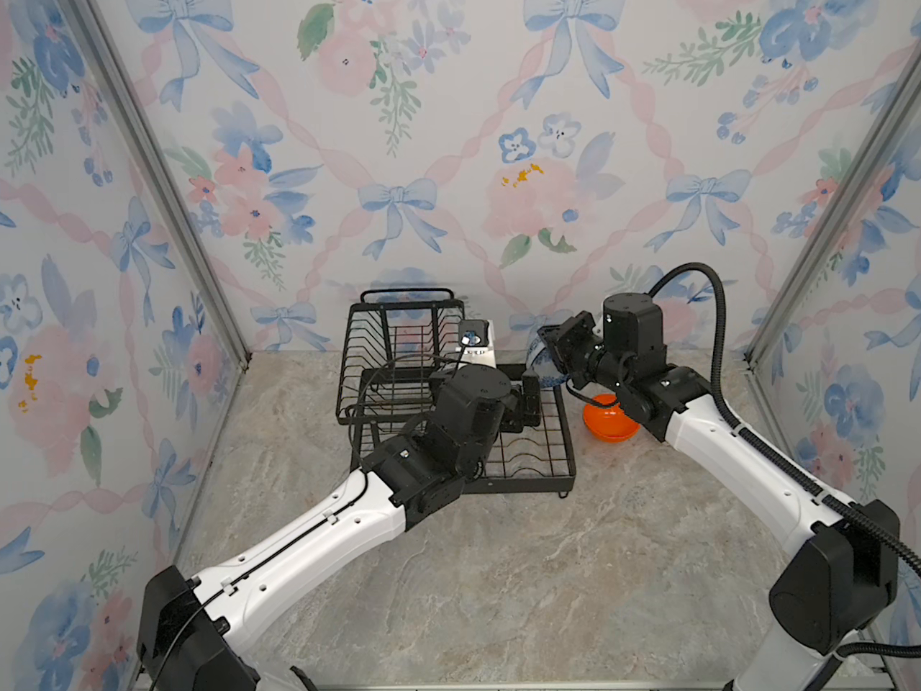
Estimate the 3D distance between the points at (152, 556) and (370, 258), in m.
0.676
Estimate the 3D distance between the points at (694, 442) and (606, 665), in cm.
43.5
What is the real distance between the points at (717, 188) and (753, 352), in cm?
43.2
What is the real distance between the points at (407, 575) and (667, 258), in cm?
77.9
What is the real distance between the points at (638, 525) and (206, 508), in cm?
79.1
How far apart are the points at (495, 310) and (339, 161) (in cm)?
42.6
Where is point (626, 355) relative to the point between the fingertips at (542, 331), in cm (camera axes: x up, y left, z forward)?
-5.8, -7.0, -20.2
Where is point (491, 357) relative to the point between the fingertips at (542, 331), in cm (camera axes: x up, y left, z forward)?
-6.0, 8.7, -20.1
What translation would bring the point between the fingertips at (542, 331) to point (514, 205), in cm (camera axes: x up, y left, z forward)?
25.5, 2.8, 16.2
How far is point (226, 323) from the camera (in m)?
1.155
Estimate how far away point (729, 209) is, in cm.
98.4
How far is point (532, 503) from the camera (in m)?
0.991
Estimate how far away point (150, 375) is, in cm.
92.0
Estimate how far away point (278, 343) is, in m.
1.234
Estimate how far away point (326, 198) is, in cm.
97.2
